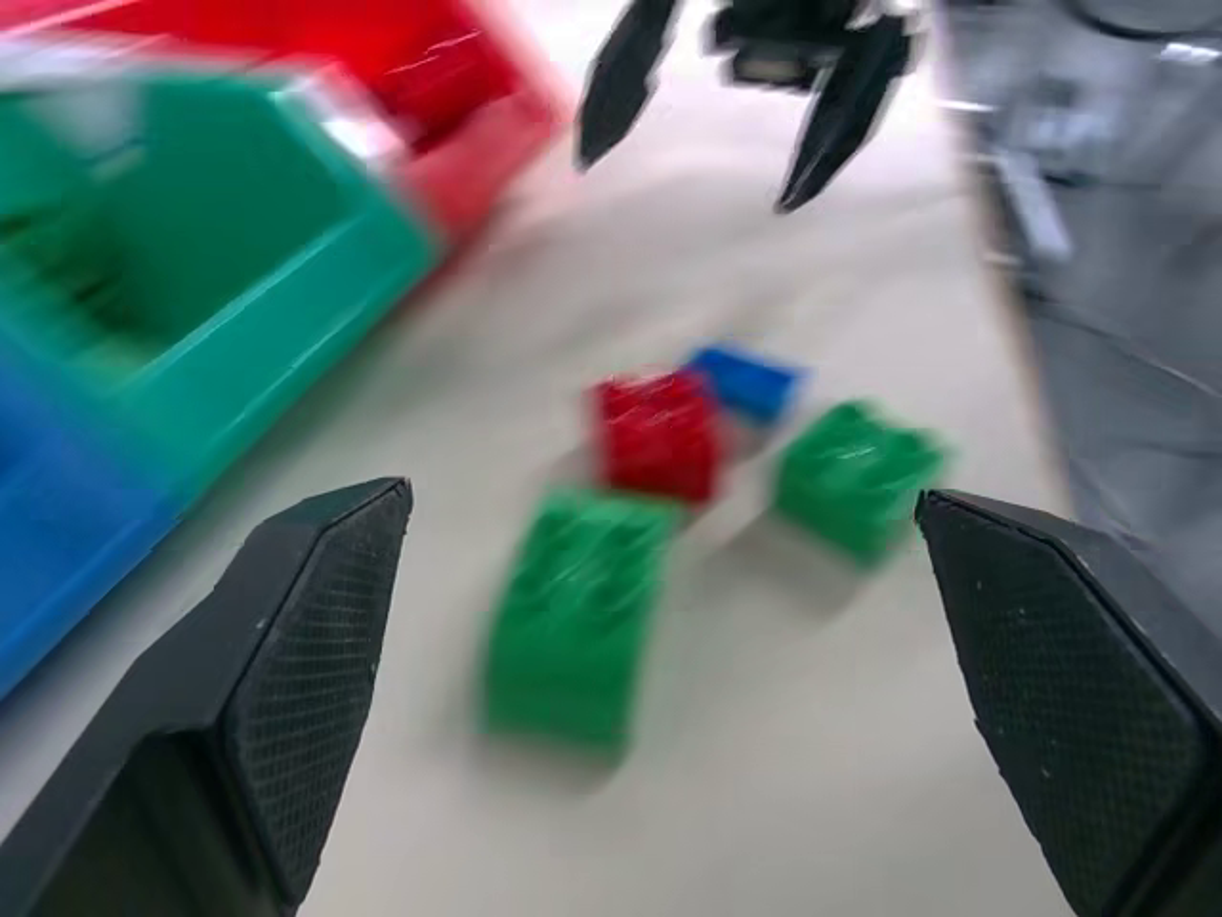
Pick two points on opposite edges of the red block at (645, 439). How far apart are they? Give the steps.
Actual size ~ 3.0 cm
Opposite edges: (598, 441), (716, 436)
Size in the image = sqrt((716 - 598)**2 + (441 - 436)**2) = 118 px
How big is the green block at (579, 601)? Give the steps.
Actual size ~ 5.3 cm
Opposite edges: (548, 735), (604, 495)
Size in the image = sqrt((604 - 548)**2 + (735 - 495)**2) = 246 px
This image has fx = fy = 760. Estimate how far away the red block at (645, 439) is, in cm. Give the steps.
Depth = focal length * actual size / size in the image = 760 * 3.0 / 118 = 19.3 cm
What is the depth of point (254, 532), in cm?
7.7
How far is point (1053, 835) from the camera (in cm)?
7.2
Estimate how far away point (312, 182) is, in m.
0.23
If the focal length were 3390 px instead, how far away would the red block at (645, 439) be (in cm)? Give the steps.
Depth = focal length * actual size / size in the image = 3390 * 3.0 / 118 = 86.2 cm
